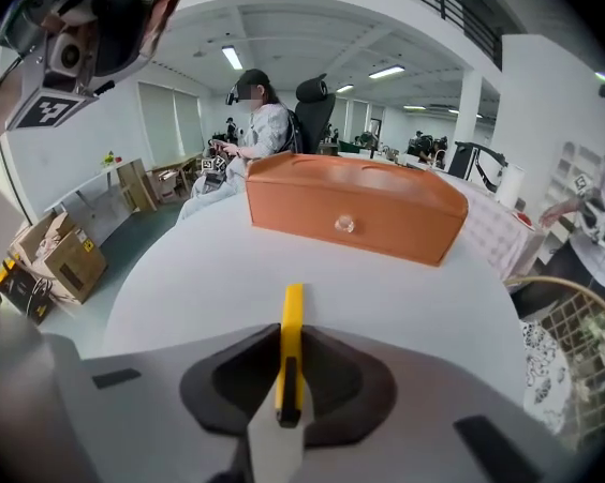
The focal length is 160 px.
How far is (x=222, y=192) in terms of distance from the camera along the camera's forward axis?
876 millimetres

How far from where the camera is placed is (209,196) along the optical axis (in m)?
0.87

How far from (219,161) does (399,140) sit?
6.37 metres

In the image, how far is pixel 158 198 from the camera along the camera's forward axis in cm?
239.3

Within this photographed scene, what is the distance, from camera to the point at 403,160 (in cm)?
239.5

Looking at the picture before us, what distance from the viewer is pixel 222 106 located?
3.50 m

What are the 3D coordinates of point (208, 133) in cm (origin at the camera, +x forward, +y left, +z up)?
(391.2, 276.3, 327.0)

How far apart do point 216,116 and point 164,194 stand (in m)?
2.94

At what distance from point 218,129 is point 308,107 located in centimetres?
463.8

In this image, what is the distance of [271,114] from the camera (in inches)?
26.41

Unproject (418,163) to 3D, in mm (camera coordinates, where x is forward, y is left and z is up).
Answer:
(2286, -1979, 1345)

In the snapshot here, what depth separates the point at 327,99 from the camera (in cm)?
76.1

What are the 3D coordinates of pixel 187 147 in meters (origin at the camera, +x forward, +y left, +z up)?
(3.539, 3.154, 2.652)

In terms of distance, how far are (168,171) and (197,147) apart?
2.20 meters

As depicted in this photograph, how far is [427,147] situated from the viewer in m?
2.73

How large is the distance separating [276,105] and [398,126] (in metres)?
6.31

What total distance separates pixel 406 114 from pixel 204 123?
6.54 metres

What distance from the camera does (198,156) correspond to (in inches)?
120.32
